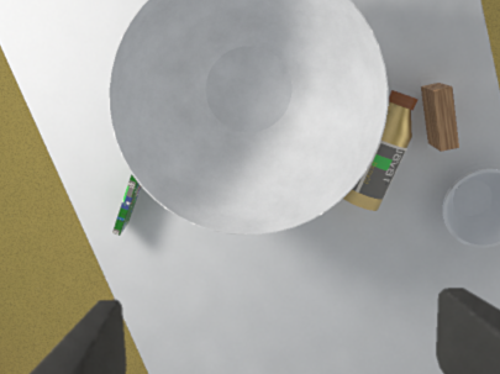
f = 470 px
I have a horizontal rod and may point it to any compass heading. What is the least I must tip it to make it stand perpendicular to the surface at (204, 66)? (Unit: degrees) 53
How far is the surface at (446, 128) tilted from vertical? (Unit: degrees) 90
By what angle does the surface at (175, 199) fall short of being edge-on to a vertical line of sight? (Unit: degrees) 10
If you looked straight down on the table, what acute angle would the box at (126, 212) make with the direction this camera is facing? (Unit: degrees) 17
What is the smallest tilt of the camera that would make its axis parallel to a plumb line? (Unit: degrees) 18
